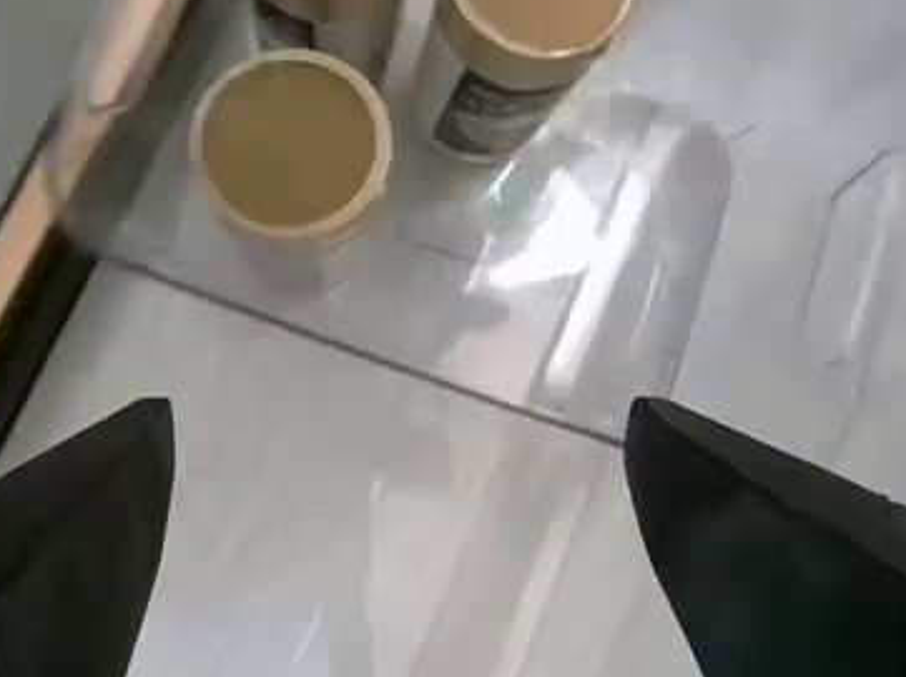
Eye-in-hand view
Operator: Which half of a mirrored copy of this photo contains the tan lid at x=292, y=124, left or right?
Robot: Right.
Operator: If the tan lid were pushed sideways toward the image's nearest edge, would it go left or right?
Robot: Left.
